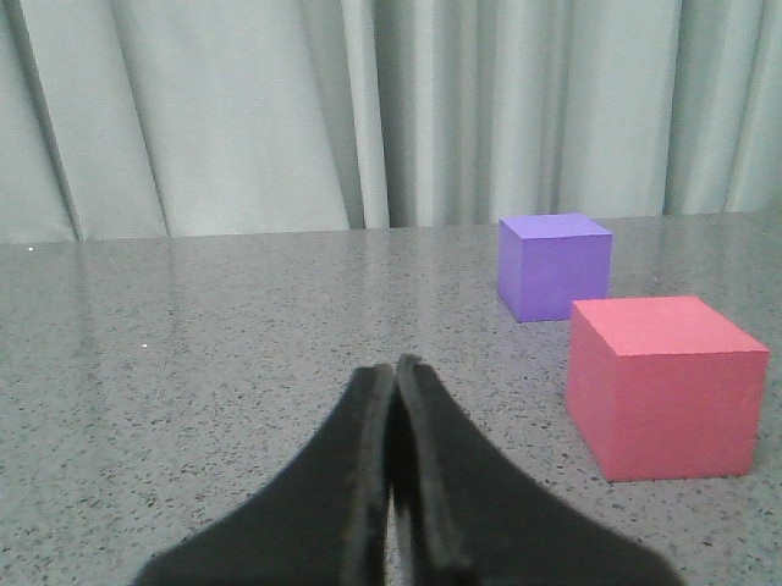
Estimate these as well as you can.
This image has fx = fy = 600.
Question: If a lamp at the camera lit two equally pale objects, which would get more light, the pinkish-red block located at 666,377 or the purple cube located at 555,256?
Answer: the pinkish-red block

Question: Suppose one were moved onto the camera's line of sight to the other, both keeping their distances. Which of the purple cube located at 555,256 or the pinkish-red block located at 666,377 would be blocked?
Answer: the purple cube

Question: If y grows downward from the top of the photo, does the purple cube located at 555,256 have a smaller y than the pinkish-red block located at 666,377?
Answer: yes

Question: From the viewpoint of someone looking out from the camera, is the purple cube located at 555,256 on their right or left?
Answer: right

